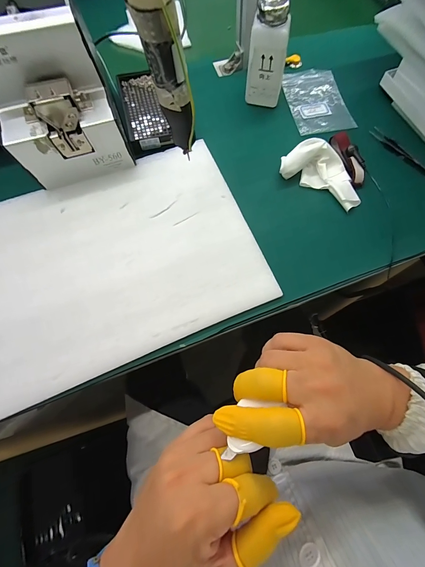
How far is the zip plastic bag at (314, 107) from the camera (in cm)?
44.6
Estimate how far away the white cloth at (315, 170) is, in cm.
37.7
